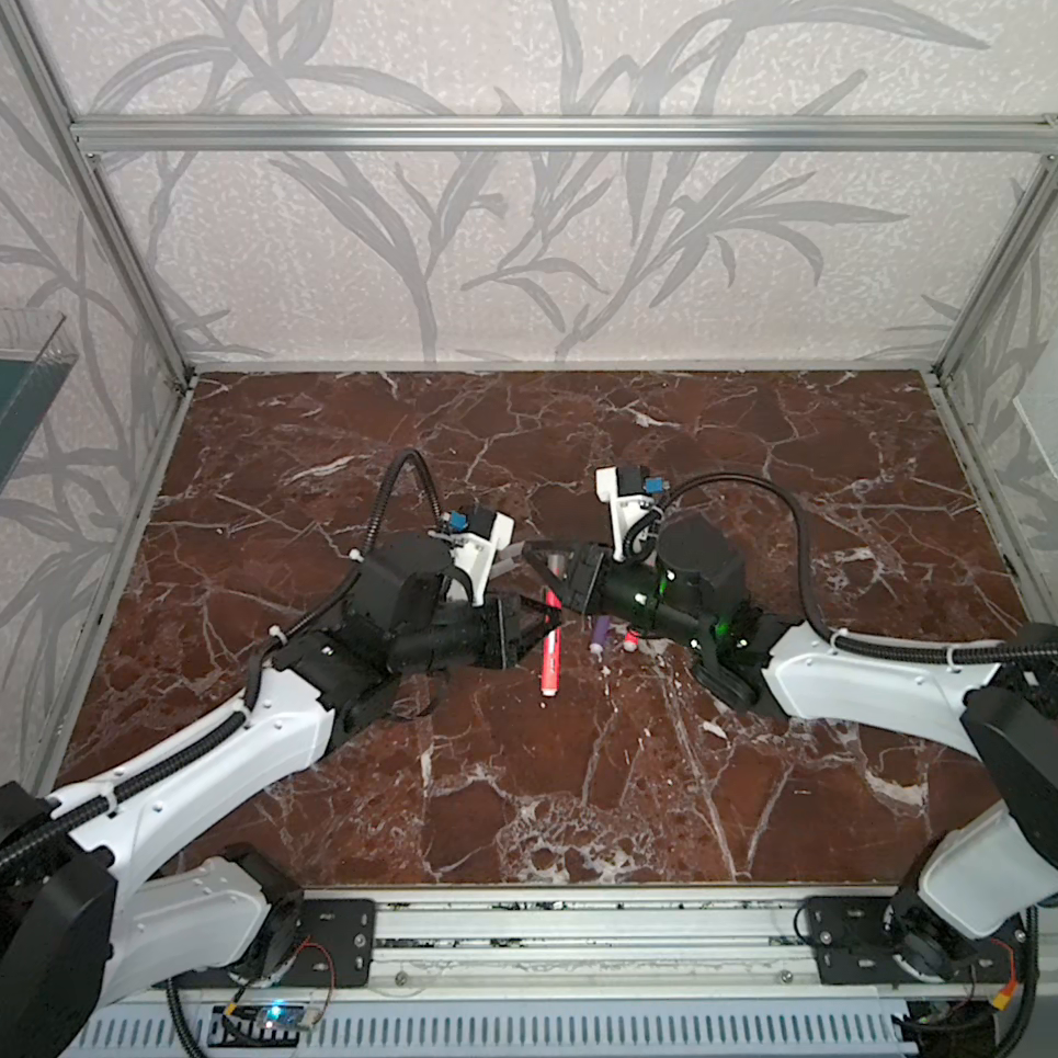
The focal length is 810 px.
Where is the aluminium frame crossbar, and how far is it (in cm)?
(99, 137), 95.3 cm
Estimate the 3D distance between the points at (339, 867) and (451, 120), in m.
0.832
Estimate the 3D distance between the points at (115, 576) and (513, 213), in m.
0.711
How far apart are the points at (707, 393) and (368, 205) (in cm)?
55.5
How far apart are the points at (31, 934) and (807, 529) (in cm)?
91.6
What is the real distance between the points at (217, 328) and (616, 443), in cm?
62.5
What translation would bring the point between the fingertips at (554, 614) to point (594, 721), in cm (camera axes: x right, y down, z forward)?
4.8, 13.9, 9.5
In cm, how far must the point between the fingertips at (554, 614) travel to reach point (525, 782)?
19.8
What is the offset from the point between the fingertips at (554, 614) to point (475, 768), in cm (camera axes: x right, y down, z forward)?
-8.2, 17.8, 6.5
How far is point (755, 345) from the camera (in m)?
1.260
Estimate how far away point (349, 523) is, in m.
1.060
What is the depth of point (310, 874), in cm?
79.6
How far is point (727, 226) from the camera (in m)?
1.096
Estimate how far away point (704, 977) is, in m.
0.739
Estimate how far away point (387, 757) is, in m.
0.869
